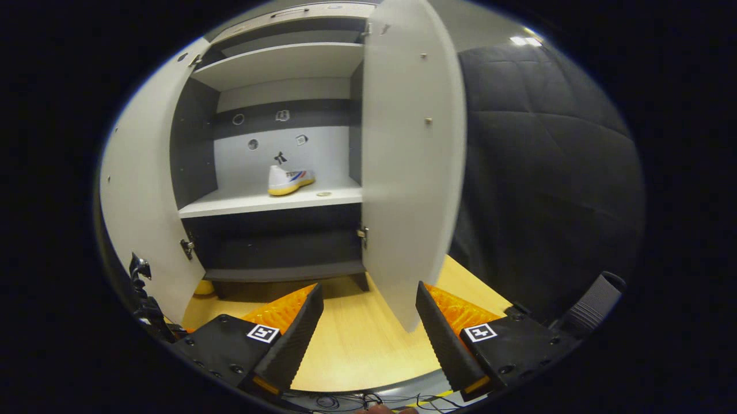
pixel (257, 277) distance to camera:
0.362 meters
camera range gap pixel (306, 89) over pixel (445, 144):
0.342 meters
larger camera distance pixel (428, 150) or pixel (489, 115):
pixel (489, 115)
pixel (494, 104) distance from lens:
0.546 meters
